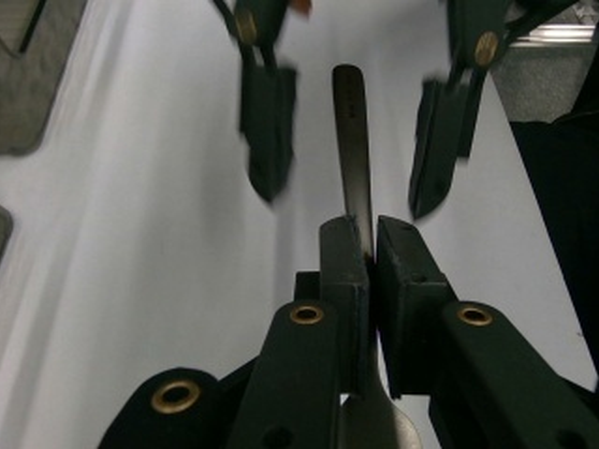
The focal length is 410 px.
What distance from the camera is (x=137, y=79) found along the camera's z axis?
0.25 m

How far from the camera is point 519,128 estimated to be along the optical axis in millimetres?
347

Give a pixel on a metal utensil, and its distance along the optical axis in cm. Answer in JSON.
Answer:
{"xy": [352, 131], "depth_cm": 11.6}

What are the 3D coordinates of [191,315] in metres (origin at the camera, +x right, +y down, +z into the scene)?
(-0.047, 0.040, 0.182)

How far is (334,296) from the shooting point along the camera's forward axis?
75mm

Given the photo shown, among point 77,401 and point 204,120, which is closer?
point 77,401

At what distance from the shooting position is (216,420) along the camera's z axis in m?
0.06

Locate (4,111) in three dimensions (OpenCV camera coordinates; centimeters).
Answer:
(-14.3, -5.5, 20.8)

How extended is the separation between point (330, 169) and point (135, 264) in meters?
0.11

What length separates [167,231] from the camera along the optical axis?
20.2 centimetres

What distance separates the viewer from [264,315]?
0.18 m

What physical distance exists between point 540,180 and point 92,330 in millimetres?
321

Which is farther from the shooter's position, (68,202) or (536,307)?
(68,202)

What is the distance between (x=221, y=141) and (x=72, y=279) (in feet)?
0.33

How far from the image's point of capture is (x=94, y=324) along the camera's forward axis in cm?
18.2

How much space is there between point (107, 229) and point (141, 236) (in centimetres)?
1.8

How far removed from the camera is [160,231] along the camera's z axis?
0.663 ft

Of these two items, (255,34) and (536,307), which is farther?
(536,307)
